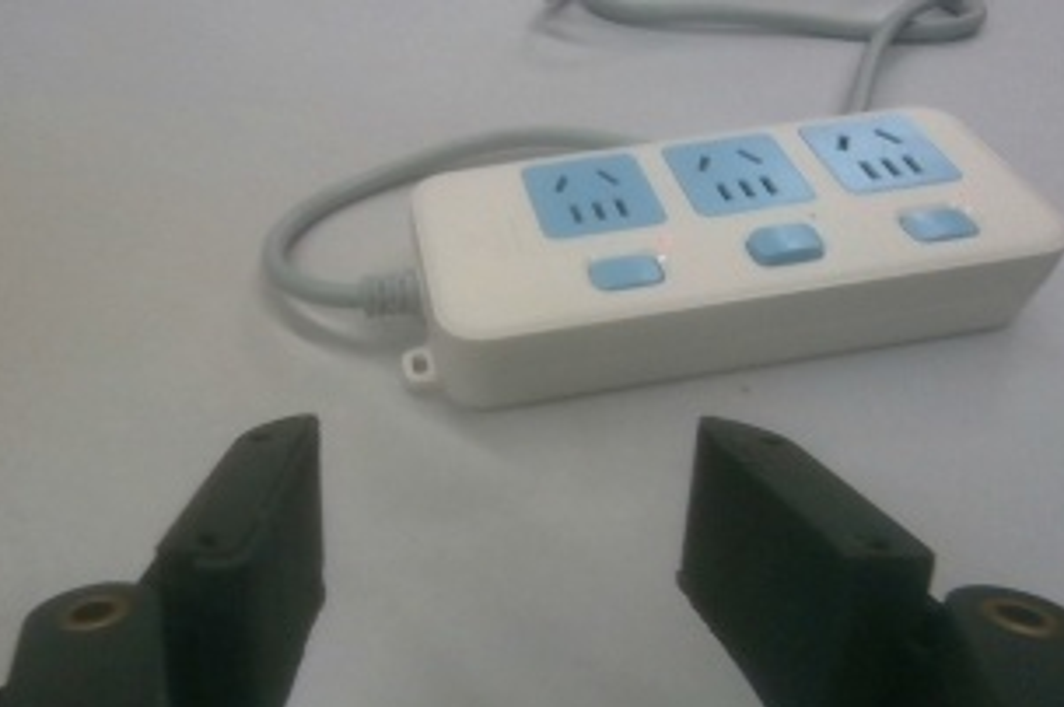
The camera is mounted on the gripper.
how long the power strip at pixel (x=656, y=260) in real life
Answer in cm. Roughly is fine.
17 cm
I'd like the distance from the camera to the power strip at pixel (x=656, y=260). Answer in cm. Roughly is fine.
20 cm
